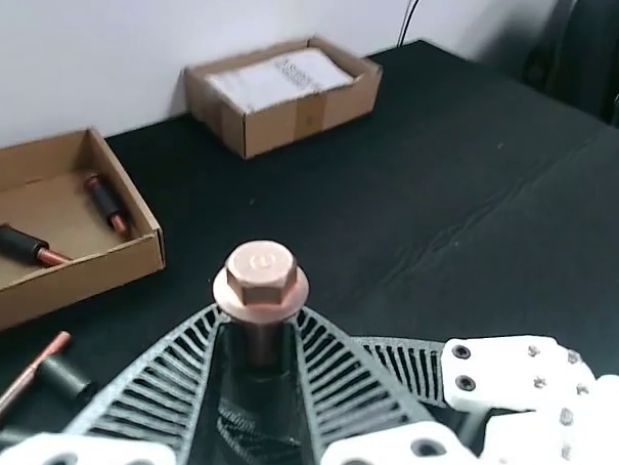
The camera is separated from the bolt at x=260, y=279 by 11 cm.
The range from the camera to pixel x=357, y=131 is 55 cm.
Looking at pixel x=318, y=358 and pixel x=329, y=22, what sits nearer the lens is pixel x=318, y=358.
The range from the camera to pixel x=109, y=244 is 40 cm.
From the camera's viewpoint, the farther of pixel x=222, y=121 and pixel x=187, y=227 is pixel x=222, y=121.
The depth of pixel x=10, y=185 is 43 cm.
